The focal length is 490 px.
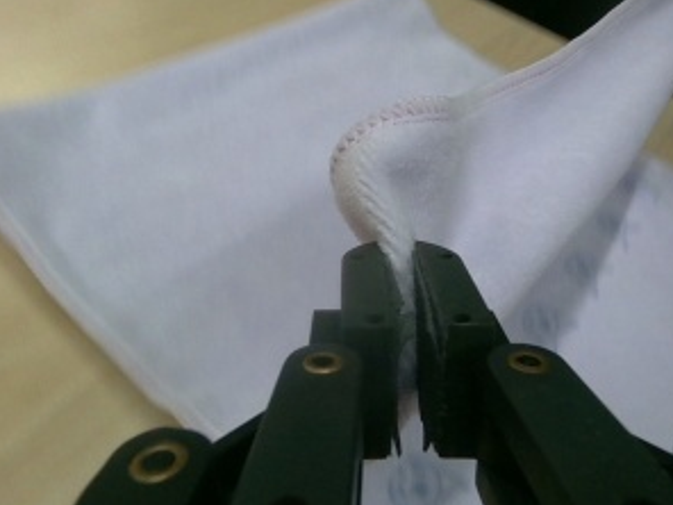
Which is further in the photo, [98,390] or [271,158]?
[271,158]

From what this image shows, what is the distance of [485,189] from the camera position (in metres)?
0.138

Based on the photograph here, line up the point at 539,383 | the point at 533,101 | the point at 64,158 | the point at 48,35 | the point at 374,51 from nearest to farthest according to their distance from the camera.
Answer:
the point at 539,383 < the point at 533,101 < the point at 64,158 < the point at 48,35 < the point at 374,51

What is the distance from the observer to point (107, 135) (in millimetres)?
275

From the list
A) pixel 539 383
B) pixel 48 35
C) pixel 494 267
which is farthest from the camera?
pixel 48 35

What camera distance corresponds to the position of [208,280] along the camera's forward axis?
224 mm

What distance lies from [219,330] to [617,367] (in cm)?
18.6

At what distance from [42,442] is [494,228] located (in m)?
0.165

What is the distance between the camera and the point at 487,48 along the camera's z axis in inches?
17.11

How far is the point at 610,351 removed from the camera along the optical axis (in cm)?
23.6

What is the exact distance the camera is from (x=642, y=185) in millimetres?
336

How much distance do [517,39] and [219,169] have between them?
1.108 feet

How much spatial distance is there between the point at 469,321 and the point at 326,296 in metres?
0.154

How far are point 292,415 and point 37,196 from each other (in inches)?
9.04

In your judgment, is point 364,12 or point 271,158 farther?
point 364,12

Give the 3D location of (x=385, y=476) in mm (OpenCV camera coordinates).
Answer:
(18, 82, 180)

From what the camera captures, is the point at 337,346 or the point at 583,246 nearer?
the point at 337,346

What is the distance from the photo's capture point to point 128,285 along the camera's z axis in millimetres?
215

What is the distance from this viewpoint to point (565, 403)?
60mm

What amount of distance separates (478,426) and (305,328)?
145 millimetres

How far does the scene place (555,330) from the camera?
0.239 m

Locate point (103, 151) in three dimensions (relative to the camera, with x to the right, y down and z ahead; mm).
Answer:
(-125, -54, 266)

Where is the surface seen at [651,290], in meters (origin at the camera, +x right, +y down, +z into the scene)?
(0.176, 0.021, 0.269)
